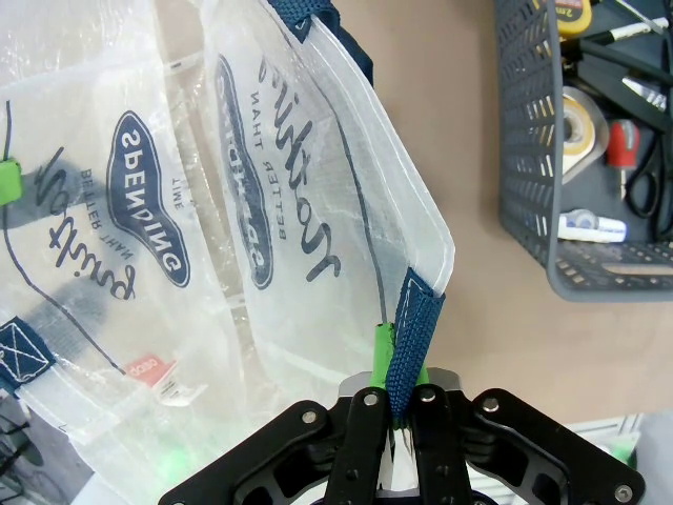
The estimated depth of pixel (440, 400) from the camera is 102 mm.
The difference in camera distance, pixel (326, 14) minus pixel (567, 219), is -163 mm.
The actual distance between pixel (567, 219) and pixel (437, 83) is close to 156 mm.
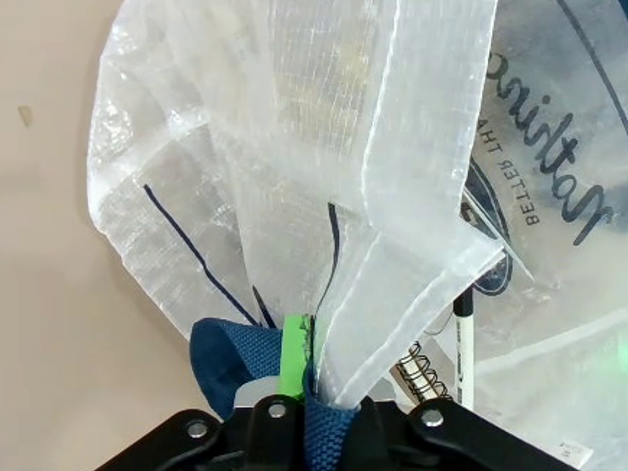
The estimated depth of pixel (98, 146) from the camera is 283 mm.
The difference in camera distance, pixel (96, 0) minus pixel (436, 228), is 176 mm.
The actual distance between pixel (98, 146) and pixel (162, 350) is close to 130 mm.
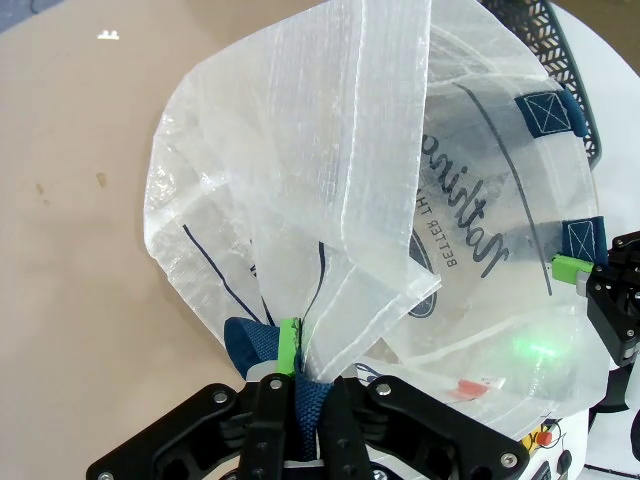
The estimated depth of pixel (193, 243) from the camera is 285 mm.
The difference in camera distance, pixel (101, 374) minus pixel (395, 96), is 174 mm.
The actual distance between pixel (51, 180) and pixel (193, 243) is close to 141 mm.
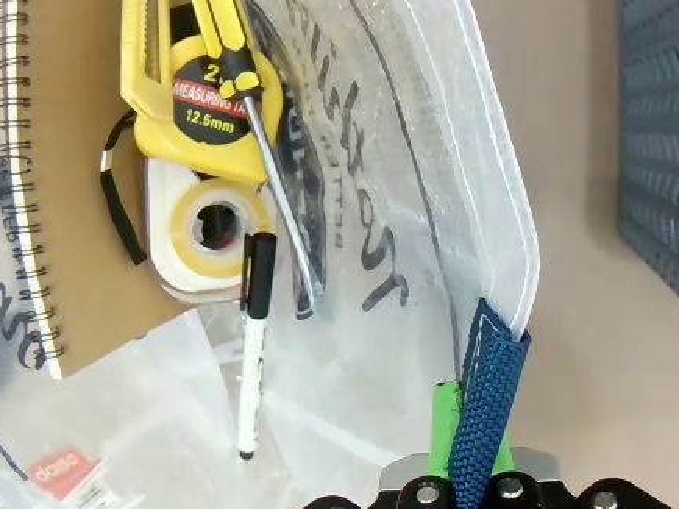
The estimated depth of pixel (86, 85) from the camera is 197 mm.
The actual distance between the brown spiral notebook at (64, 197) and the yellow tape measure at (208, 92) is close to 67 mm.
